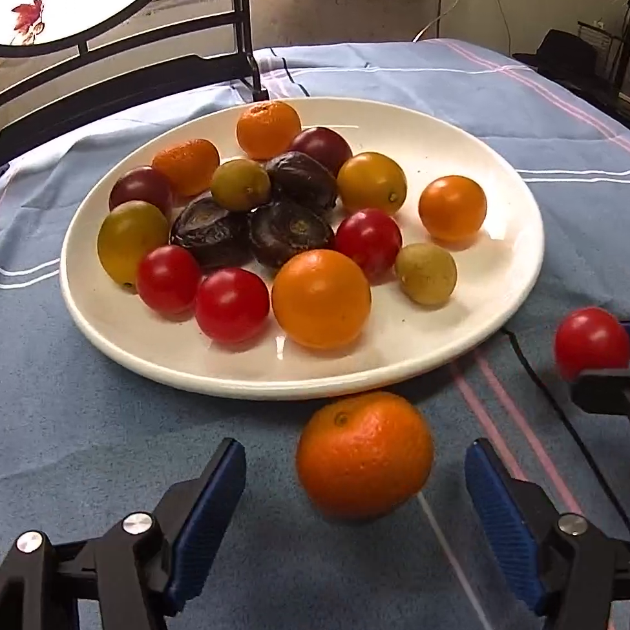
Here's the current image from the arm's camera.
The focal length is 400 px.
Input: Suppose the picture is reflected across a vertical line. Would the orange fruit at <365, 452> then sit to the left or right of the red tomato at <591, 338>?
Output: Right
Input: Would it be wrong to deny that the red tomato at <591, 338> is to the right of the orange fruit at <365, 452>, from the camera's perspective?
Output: Yes
